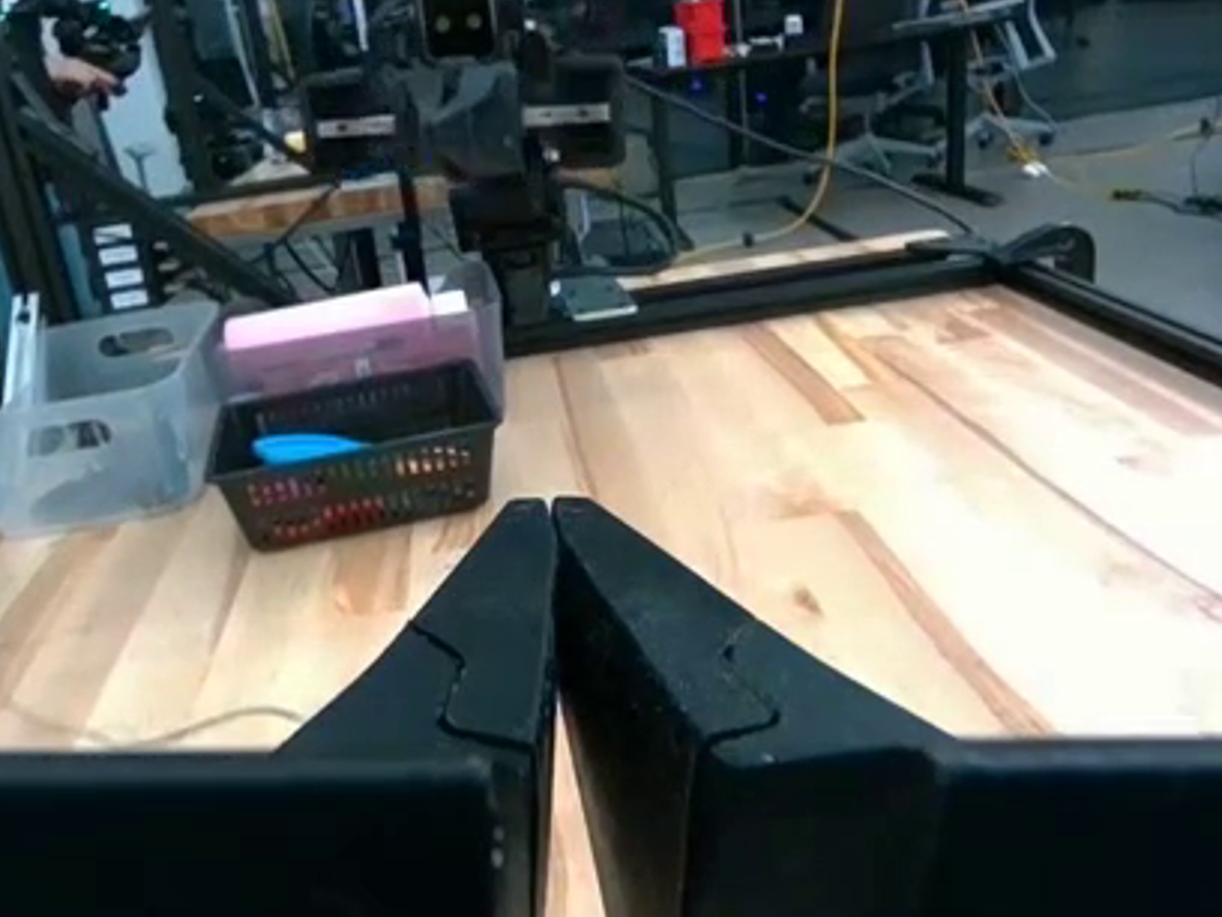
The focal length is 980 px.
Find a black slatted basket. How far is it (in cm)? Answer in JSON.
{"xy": [277, 498], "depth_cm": 50.5}
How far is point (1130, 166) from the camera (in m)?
4.023
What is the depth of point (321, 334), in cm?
61.1
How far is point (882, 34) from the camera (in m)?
3.803
